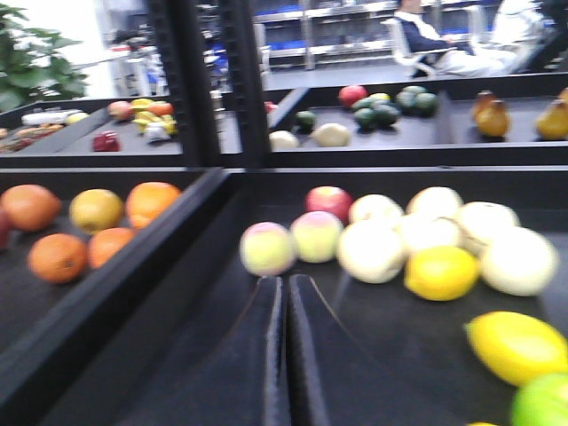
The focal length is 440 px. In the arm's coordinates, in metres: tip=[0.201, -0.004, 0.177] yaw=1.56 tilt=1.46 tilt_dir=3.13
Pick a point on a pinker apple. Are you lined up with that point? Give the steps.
Pinker apple: pixel (539, 401)
Where the gripper would land if it went straight down: below the picture
Error right in the picture ≈ 0.184 m
Error up in the picture ≈ 0.128 m
Picture right, in the arm's axes = (cos(yaw), sin(yaw)) = (cos(1.56), sin(1.56)) = (0.011, 1.000)
Picture up, in the arm's axes = (-sin(yaw), cos(yaw)) = (-1.000, 0.011)
Move = error right × picture right + error up × picture up = 0.184 × (0.011, 1.000) + 0.128 × (-1.000, 0.011) = (-0.126, 0.185) m
New position = tip + move = (0.201, -0.004) + (-0.126, 0.185) = (0.075, 0.181) m
Distance to move = √((-0.126)² + 0.185²) = 0.224 m
Lined up (within 0.02 m)? 0.224 ≥ 0.02, so no
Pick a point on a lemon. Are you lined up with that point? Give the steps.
Lemon: pixel (521, 348)
Where the gripper would land if it went straight down: below the picture
Error right in the picture ≈ 0.207 m
Error up in the picture ≈ 0.195 m
Picture right, in the arm's axes = (cos(yaw), sin(yaw)) = (cos(1.56), sin(1.56)) = (0.011, 1.000)
Picture up, in the arm's axes = (-sin(yaw), cos(yaw)) = (-1.000, 0.011)
Move = error right × picture right + error up × picture up = 0.207 × (0.011, 1.000) + 0.195 × (-1.000, 0.011) = (-0.193, 0.209) m
New position = tip + move = (0.201, -0.004) + (-0.193, 0.209) = (0.008, 0.205) m
Distance to move = √((-0.193)² + 0.209²) = 0.284 m
Lined up (within 0.02 m)? 0.284 ≥ 0.02, so no
